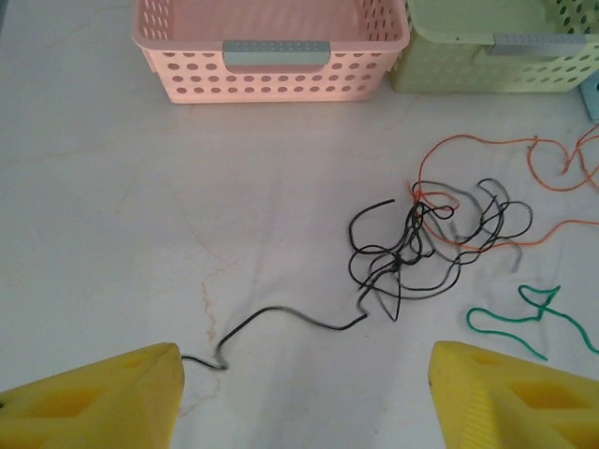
Input: Tell me whether the pink basket at (212, 50) is left or right of the pale green basket at (452, 53) in the image.
Output: left
Input: To steer the gripper toward the pale green basket at (452, 53), which vertical direction in the image is correct?
Output: up
Input: i'm wondering: would 610 millimeters forward leave the fingertips short of the pale green basket at (452, 53)?
Output: no
Input: robot gripper, avoid the pink basket at (212, 50): which vertical image direction?
Output: down
